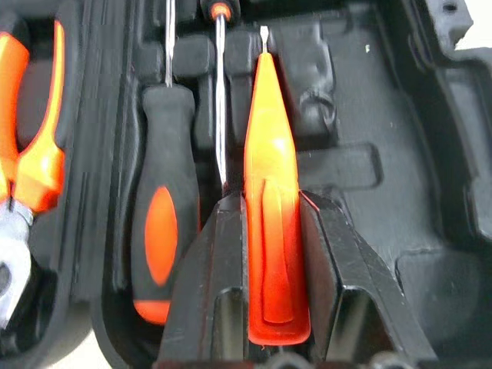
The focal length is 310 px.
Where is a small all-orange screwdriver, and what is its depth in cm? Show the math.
Location: (270, 231)
Endpoints: (243, 187), (297, 185)
Apparent size = √((297 - 243)² + (187 - 185)²) = 54 px
Physical size ≈ 1.6 cm
Depth = focal length · physical size / apparent size = 310 · 1.6 / 54 = 9.2 cm
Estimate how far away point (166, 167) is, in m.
0.109
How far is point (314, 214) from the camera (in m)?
0.079
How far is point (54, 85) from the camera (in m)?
0.128
